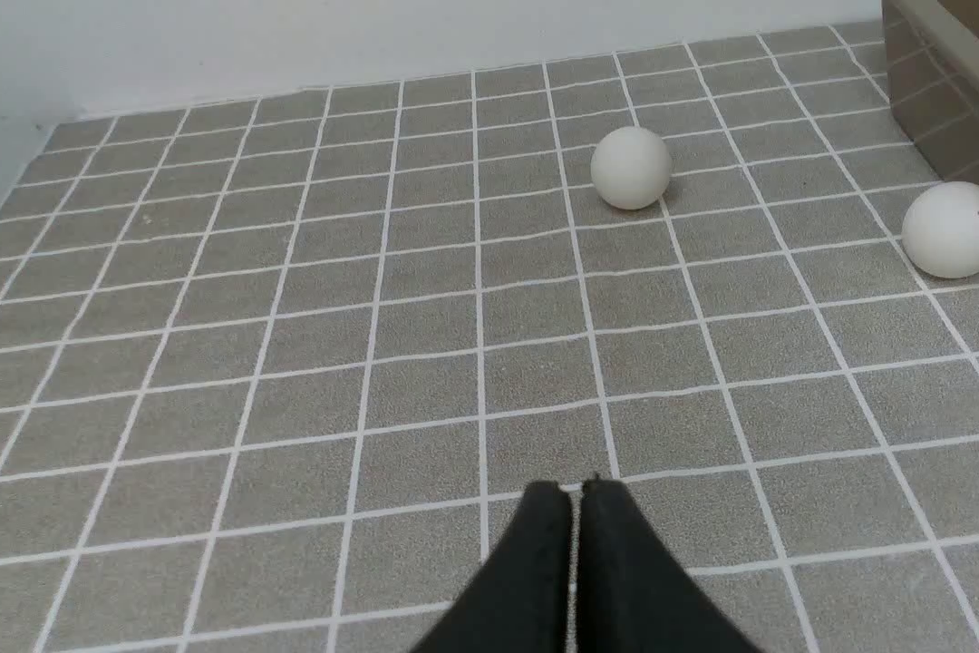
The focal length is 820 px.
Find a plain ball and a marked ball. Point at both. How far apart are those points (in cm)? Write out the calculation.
Plain ball: at (631, 168), depth ~ 39.1 cm
Marked ball: at (955, 228), depth ~ 33.0 cm
Offset across the image ~ 13.0 cm
Depth offset = 39.1 - 33.0 = 6.1 cm
Straight-line distance = sqrt(offset across the image**2 + depth offset**2) = sqrt(13.0**2 + 6.1**2) = 14.4 cm
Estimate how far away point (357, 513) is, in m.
0.281
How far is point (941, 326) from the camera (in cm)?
33.1
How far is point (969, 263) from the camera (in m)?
0.338
